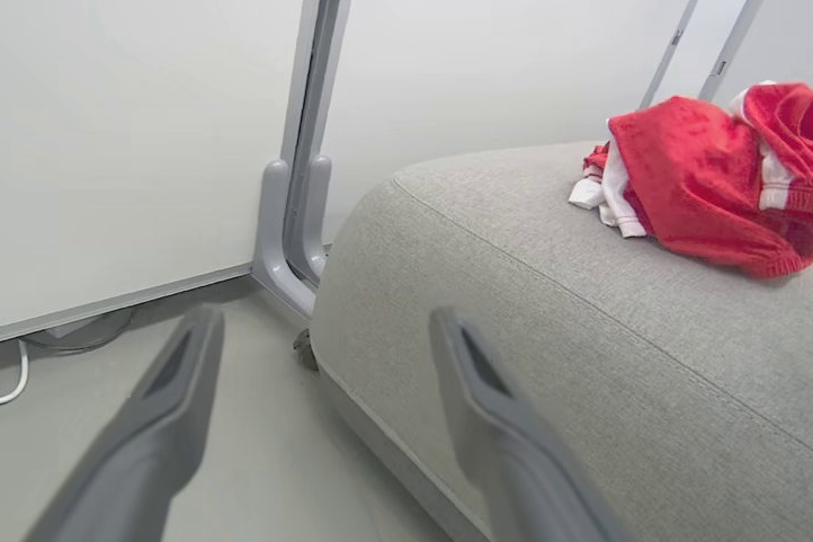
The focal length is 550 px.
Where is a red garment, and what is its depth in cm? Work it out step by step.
Position in the image: (724, 221)
Endpoints: (719, 108), (760, 278)
Span in pixels = sqrt((760 - 719)^2 + (278 - 108)^2) = 175 px
Physical span ≈ 13.0 cm
Distance = focal length * physical span / span in pixels = 550 * 13.0 / 175 = 40.9 cm
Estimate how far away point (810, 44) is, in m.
1.131
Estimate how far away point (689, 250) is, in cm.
41.0
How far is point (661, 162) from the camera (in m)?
0.407
